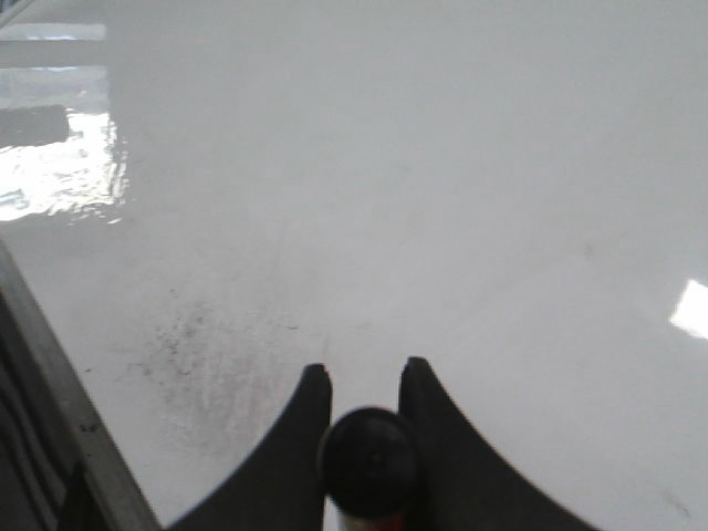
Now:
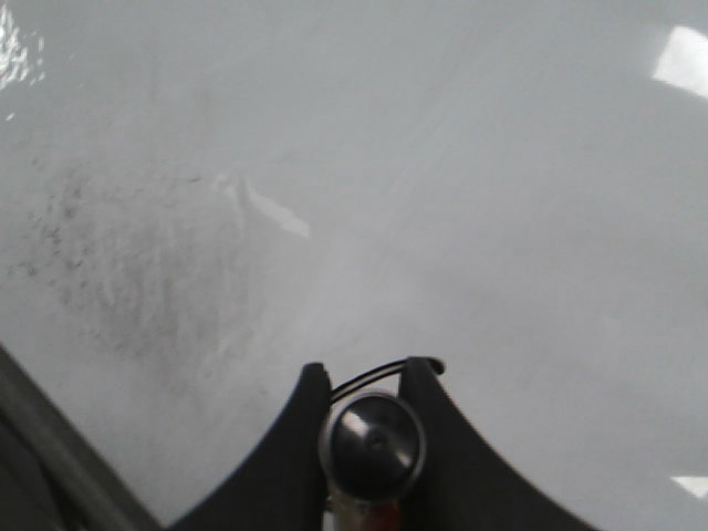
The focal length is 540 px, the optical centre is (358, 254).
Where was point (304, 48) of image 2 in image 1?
[391, 255]
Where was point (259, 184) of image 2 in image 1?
[341, 340]
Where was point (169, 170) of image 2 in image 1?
[275, 317]
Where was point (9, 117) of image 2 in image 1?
[161, 256]
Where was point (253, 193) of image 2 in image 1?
[335, 346]
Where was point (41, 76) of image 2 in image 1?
[194, 233]
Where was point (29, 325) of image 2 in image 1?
[133, 414]
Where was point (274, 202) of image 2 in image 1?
[350, 356]
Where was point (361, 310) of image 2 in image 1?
hidden
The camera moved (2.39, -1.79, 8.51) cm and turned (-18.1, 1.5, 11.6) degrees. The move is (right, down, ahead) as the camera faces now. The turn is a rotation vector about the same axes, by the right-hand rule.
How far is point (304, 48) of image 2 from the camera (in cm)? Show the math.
In image 1: (391, 255)
Lens distortion: small
Corrected for the turn = (391, 255) rotated by (18.1, -1.5, -11.6) degrees = (360, 74)
Shift in x = 360 - 304 = 56 px
Pixels from centre = 360 - 358 = 2 px
Depth = (focal length × move right - pixels from centre × move ahead) / shift = (540 × 2.39 - 2 × 8.51) / 56 = (1290.6 - 17.02) / 56 = 1273.58 / 56 = 22.7 cm
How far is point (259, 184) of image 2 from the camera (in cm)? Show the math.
In image 1: (341, 340)
Lens distortion: small
Corrected for the turn = (341, 340) rotated by (18.1, -1.5, -11.6) degrees = (327, 172)
Shift in x = 327 - 259 = 68 px
Pixels from centre = 327 - 358 = -31 px
Depth = (focal length × move right - pixels from centre × move ahead) / shift = (540 × 2.39 - (-31) × 8.51) / 68 = (1290.6 - (-263.81)) / 68 = 1554.41 / 68 = 22.9 cm
